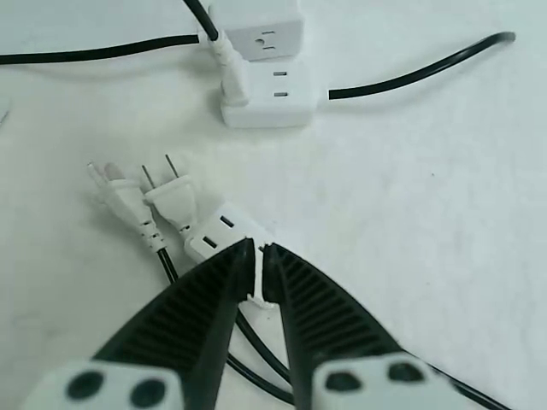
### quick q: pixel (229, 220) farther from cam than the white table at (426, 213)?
Nope.

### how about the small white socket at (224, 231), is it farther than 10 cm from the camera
Yep.

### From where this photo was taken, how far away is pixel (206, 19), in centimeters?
~14.9 cm.

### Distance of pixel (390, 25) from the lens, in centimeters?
~23.1 cm.

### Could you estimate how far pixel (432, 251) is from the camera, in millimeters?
~193 mm.

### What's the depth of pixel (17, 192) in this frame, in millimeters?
~201 mm.

